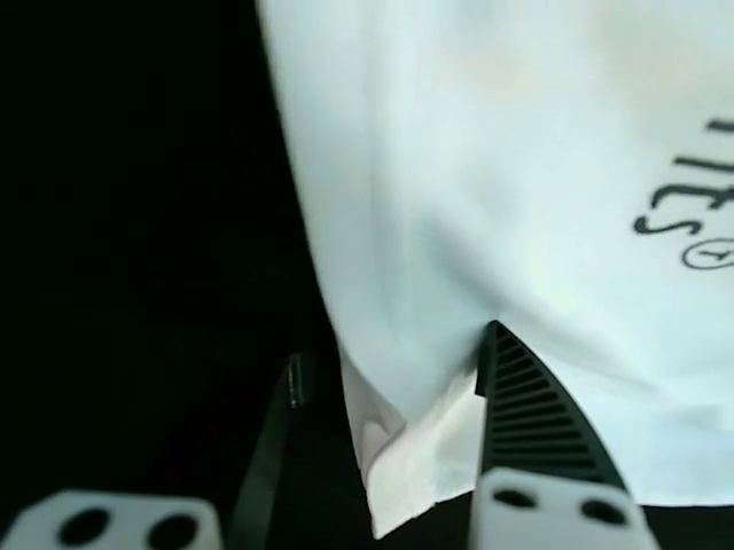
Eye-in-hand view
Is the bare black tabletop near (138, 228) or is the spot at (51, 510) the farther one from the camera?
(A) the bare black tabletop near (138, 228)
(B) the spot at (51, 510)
A
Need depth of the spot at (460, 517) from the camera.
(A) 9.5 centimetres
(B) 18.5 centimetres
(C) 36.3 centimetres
B
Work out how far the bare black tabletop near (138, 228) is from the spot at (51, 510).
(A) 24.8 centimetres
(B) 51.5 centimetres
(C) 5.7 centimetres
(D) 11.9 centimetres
C
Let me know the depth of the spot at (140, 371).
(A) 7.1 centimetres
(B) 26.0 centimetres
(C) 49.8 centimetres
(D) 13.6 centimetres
D
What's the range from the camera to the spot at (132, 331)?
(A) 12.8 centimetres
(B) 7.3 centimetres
A
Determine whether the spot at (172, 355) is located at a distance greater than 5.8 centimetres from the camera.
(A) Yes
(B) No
A
